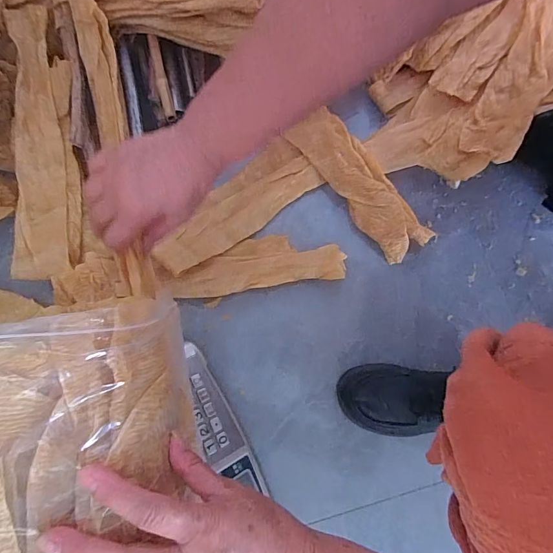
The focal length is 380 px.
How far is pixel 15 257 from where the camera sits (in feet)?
1.668

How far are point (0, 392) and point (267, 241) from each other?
1.365ft

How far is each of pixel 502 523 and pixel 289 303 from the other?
429 mm

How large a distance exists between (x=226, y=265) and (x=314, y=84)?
33.2 cm

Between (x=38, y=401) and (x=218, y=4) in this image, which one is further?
(x=218, y=4)

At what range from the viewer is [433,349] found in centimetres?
56.3

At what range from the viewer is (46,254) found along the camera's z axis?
516 mm

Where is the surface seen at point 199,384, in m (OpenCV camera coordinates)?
(-0.105, 0.147, 0.504)

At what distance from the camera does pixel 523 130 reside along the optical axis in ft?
1.841

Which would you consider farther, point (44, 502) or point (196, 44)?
point (196, 44)

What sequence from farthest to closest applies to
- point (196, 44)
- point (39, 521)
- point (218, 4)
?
point (196, 44) > point (218, 4) > point (39, 521)

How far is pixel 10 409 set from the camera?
22.1cm

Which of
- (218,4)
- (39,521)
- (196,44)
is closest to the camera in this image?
(39,521)

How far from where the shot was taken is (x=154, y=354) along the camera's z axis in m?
0.284

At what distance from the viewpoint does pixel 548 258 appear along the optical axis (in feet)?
1.992

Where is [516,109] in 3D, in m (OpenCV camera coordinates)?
(0.339, -0.236, 0.565)

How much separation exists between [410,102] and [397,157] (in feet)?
0.350

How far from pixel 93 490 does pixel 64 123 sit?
19.70 inches

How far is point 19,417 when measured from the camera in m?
0.223

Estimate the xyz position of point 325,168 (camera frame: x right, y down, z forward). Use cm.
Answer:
(7.5, -16.7, 59.4)

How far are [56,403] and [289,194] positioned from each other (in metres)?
0.448

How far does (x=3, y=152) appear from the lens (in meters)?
0.572

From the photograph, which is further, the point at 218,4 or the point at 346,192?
the point at 346,192
